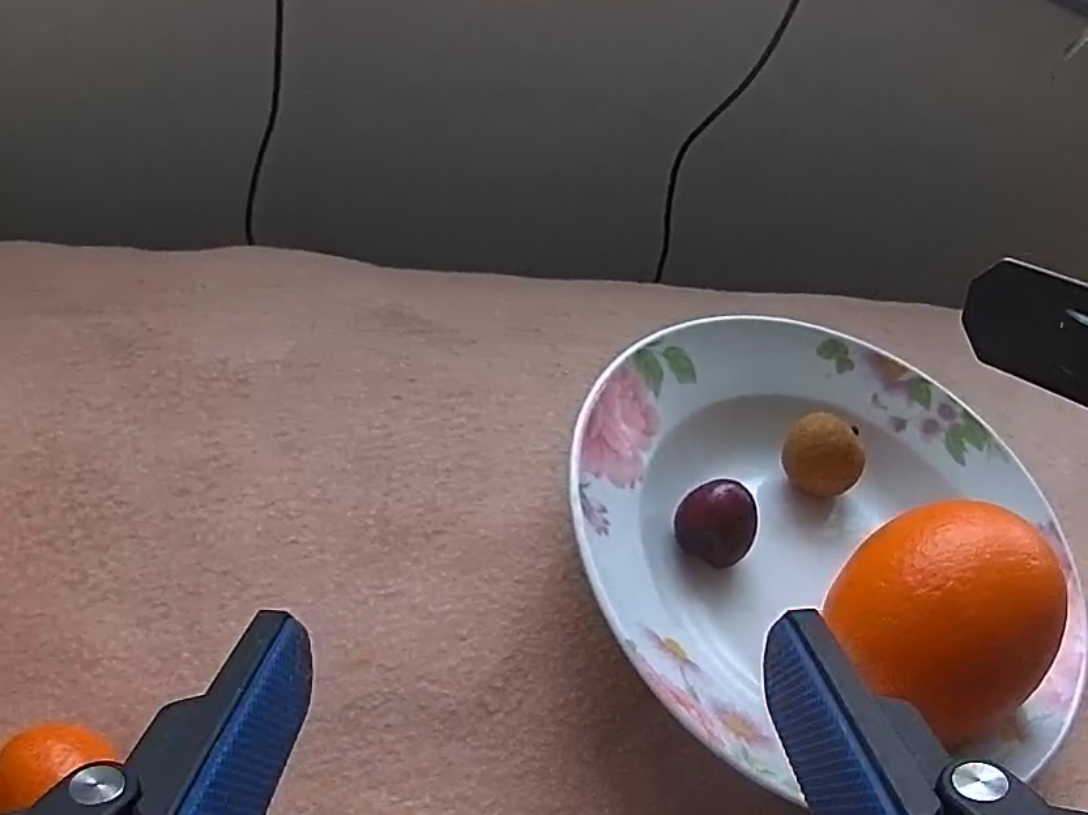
From the point of view of a person staring straight into this camera, is the dark plum at <716, 521> toward their left or right?
Left.

When the cloth at <294, 434> is dragged toward the photo's centre, which side of it leads, left or right?
Right.

If this image were displayed mirrored, would the dark plum at <716, 521> show up on the left or right half?
Left.

Tapping the small brownish fruit at <820, 456> on its left edge sends it which way, toward the centre or away from the centre of the image?
Away from the centre.

If x were measured leftward from the right edge, which of the small brownish fruit at <820, 456> and the image centre would have the higher x, the centre or the object?
The centre.

